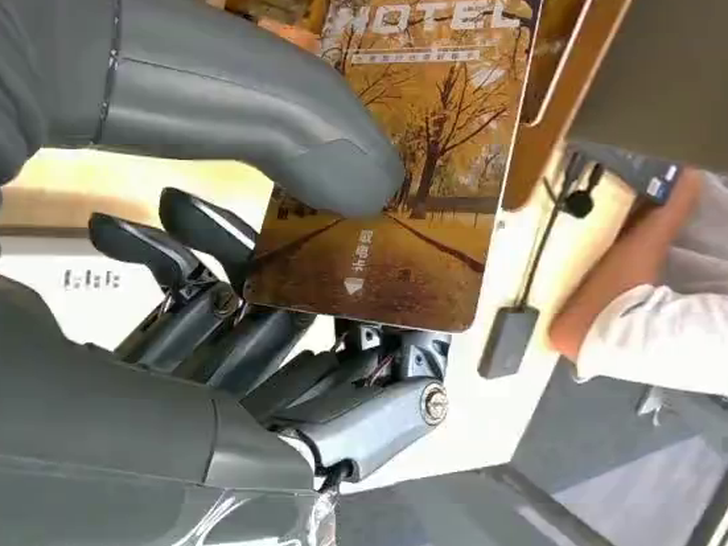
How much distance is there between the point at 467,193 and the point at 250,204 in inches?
7.07

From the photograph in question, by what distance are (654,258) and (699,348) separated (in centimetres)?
11.1

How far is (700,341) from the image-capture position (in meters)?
0.473

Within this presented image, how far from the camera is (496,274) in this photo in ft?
1.491

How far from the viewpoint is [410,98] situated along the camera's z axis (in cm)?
12.4

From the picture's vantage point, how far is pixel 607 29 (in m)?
0.206

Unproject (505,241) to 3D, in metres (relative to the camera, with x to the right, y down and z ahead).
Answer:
(0.111, -0.025, 0.443)

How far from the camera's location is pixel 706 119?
316mm

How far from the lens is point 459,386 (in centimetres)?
48.6

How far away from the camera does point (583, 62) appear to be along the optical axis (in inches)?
8.21

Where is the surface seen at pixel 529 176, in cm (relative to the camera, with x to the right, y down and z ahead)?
(6.4, -3.7, 21.7)

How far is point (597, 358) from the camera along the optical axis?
0.513m

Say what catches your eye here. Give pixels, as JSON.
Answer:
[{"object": "sensor", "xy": [509, 339]}, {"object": "card", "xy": [415, 179]}]
